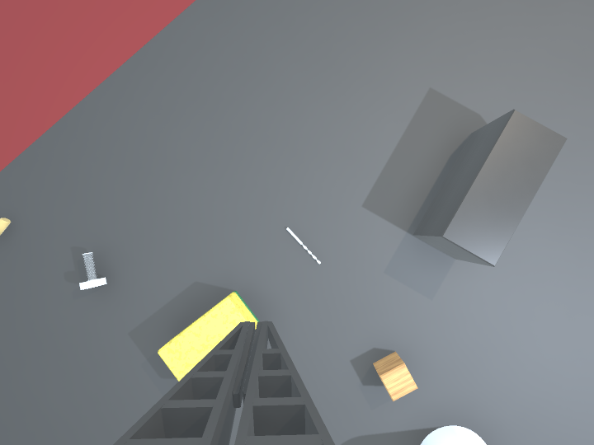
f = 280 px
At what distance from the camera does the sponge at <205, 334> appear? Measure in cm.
28.4 cm.

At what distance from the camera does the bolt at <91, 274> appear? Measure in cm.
31.0 cm.

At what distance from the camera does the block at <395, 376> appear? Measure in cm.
28.5 cm.

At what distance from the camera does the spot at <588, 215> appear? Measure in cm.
31.3 cm.

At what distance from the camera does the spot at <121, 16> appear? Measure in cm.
129.6 cm.

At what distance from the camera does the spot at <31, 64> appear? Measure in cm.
130.1 cm.

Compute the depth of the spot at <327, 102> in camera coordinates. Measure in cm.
32.2 cm.

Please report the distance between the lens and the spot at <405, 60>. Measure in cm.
32.1 cm.

